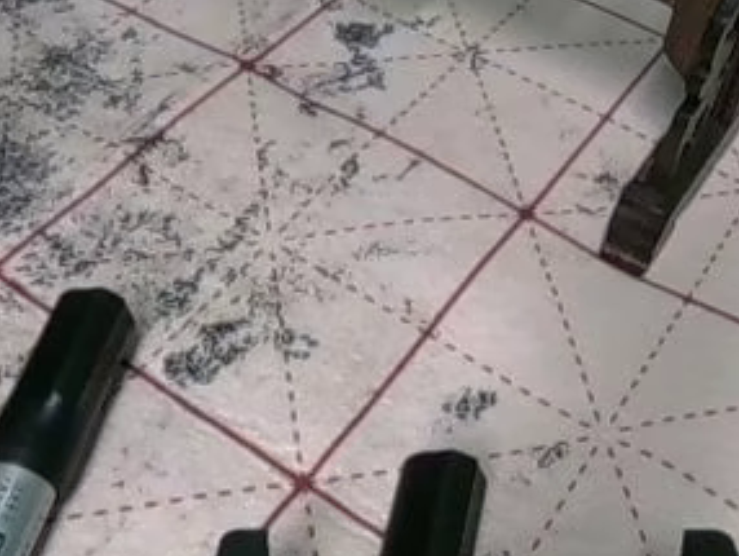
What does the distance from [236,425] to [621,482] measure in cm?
8.9

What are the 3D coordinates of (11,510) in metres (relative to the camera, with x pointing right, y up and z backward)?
(-0.071, -0.046, -0.209)

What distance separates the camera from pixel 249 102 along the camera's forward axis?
0.307 metres

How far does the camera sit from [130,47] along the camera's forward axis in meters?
0.321

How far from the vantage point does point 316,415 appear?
0.795 ft

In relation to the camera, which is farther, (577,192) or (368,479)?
(577,192)

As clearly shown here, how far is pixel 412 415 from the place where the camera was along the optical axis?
24.3 centimetres

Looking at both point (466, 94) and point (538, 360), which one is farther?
point (466, 94)

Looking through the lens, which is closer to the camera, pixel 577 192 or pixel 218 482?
pixel 218 482

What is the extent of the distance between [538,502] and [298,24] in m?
0.179

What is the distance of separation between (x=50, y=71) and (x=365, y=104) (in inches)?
3.81

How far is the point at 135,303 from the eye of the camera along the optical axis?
10.29 inches

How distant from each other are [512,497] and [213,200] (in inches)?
4.56

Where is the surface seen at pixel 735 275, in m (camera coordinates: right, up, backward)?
(0.099, 0.001, -0.270)

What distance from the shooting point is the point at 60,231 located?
0.900 feet

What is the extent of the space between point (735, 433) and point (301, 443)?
103mm

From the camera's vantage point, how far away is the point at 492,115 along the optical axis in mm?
308

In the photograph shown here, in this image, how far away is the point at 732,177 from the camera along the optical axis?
0.963ft

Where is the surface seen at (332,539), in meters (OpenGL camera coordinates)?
(-0.008, -0.056, -0.223)

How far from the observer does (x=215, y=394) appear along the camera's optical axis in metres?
0.245

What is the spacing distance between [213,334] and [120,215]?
48mm
